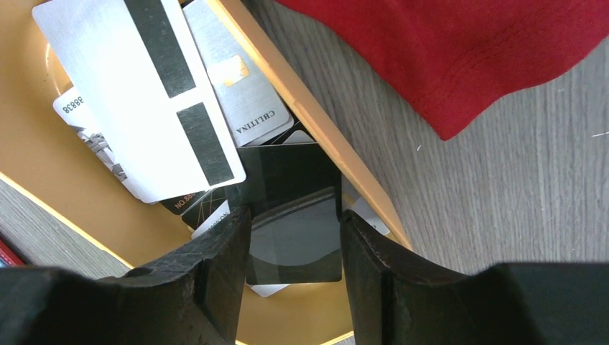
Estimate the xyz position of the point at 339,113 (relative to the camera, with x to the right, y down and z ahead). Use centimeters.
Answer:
(1.7, -2.8, 13.9)

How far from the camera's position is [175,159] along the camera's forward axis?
13.4 centimetres

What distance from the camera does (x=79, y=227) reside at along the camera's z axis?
119mm

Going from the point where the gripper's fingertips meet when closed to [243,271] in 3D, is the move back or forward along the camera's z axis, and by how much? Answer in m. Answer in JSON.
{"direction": "back", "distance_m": 0.023}

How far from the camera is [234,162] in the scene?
0.134 m

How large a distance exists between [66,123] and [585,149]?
0.234 metres

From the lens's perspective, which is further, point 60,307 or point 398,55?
point 398,55

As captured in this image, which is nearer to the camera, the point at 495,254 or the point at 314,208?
the point at 314,208

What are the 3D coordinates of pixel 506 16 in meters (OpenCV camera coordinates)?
(0.074, -0.057, 0.110)

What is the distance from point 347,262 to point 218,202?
0.218ft

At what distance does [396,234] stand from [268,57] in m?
0.080

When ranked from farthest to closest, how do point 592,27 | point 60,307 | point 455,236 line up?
point 455,236, point 592,27, point 60,307

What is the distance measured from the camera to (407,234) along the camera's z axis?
173mm

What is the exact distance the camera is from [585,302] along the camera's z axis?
32 millimetres

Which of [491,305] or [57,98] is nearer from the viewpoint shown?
[491,305]

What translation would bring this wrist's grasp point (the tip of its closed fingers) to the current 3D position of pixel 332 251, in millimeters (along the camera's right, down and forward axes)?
(19, 20, 11)

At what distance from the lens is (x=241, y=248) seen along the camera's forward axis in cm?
12.3

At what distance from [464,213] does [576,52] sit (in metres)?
0.085

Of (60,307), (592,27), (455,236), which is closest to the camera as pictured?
(60,307)

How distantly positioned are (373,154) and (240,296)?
8.7 centimetres

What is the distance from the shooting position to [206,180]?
13.8cm

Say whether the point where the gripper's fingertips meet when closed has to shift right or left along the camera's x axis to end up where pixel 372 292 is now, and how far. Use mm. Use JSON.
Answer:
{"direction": "right", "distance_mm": 22}

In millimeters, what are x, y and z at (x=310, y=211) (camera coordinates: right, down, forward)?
(5, 17, 148)

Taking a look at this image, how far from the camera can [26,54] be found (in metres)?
0.115

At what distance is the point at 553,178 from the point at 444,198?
0.053 metres

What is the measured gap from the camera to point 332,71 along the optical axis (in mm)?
130

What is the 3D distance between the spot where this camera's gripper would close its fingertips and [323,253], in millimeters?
29
